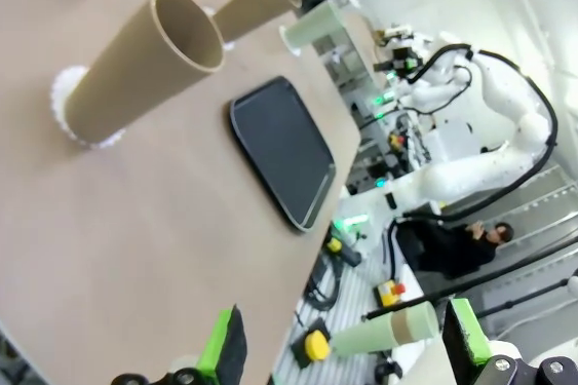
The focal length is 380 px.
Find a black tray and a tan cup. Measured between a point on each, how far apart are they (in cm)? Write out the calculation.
Black tray: at (283, 147), depth ≈ 72.1 cm
Tan cup: at (169, 45), depth ≈ 24.7 cm
Offset in the image plane ≈ 5.1 cm
Depth offset = 72.1 - 24.7 = 47.4 cm
Distance = sqrt(offset in the image plane^2 + depth offset^2) = sqrt(5.1^2 + 47.4^2) = 47.7 cm
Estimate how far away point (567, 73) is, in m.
3.47
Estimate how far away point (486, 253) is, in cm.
335.9
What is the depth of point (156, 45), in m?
0.25
